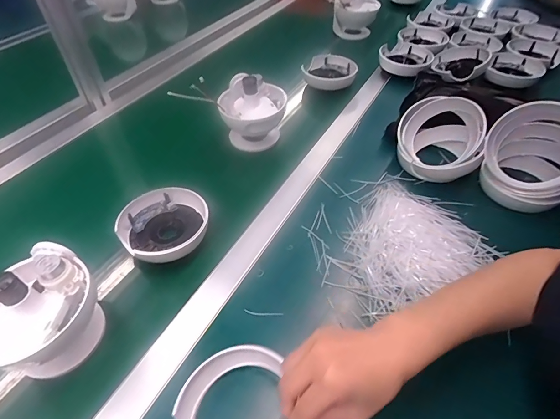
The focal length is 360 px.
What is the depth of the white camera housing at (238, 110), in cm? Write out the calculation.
Endpoints: (192, 84), (271, 147)
Physical size ≈ 18.1 cm
Apparent size = √((271 − 192)² + (147 − 84)²) = 101 px
Distance from the camera = focal length × physical size ÷ apparent size = 360 × 18.1 ÷ 101 = 64.5 cm
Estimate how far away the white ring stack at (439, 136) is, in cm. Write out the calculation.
Endpoints: (397, 136), (485, 136)
Physical size ≈ 14.1 cm
Apparent size = 485 − 397 = 88 px
Distance from the camera = focal length × physical size ÷ apparent size = 360 × 14.1 ÷ 88 = 57.7 cm
